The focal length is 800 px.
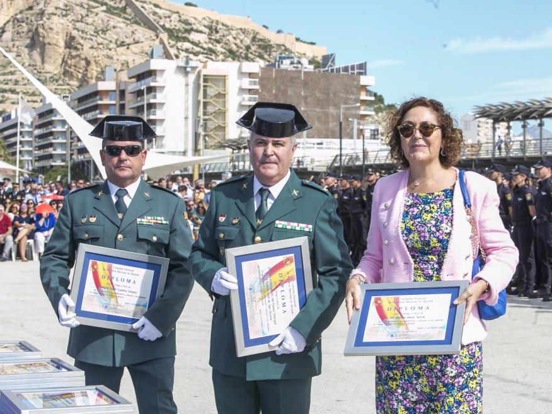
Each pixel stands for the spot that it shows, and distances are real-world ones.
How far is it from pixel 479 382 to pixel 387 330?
1.54 feet

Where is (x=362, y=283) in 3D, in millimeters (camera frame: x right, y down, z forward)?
(357, 317, 3316)

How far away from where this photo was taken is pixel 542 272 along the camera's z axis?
12838mm

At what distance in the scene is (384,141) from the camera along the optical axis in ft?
13.3

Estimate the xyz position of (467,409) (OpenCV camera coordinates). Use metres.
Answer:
(0.77, 0.82, 3.26)

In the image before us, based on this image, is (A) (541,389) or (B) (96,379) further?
(A) (541,389)

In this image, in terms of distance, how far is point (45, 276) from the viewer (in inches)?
156

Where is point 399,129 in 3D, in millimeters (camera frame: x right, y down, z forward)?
(525, -329, 3420)

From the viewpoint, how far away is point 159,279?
3.95 metres

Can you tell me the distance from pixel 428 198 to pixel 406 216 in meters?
0.12

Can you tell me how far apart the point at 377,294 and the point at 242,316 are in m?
0.56

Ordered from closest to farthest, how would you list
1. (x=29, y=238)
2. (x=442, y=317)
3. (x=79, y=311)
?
(x=442, y=317)
(x=79, y=311)
(x=29, y=238)

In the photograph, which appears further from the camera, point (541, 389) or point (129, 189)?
point (541, 389)

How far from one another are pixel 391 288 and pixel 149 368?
1410 mm

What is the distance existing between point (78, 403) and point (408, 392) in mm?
1394

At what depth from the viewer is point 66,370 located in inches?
121

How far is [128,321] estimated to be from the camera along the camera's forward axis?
153 inches

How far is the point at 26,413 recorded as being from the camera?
7.88 ft

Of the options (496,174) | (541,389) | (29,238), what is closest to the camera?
(541,389)

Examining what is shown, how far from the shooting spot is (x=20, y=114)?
196ft

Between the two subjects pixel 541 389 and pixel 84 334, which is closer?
pixel 84 334

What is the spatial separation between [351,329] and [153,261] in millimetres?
1154

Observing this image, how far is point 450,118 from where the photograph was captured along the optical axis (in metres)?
3.49
